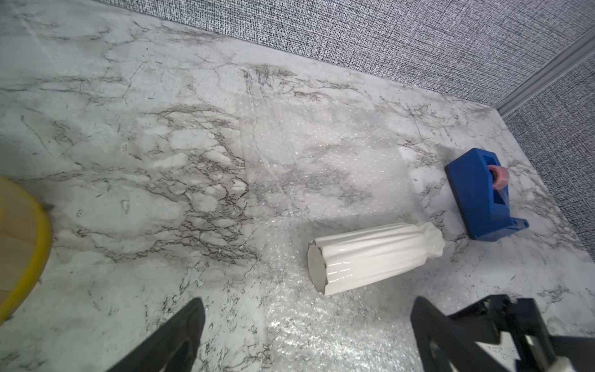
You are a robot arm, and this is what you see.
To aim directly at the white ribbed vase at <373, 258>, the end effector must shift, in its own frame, down.
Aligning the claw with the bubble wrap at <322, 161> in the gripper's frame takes 0.032 metres to the right and 0.026 metres down.
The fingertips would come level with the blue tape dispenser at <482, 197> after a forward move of 0.248 metres.
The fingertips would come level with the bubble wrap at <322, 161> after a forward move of 0.251 metres.
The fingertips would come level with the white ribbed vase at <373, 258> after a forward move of 0.111 metres.
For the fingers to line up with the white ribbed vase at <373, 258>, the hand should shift 0.079 metres to the right.
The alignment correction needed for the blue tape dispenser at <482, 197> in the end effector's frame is 0.309 metres to the right and 0.086 metres down.
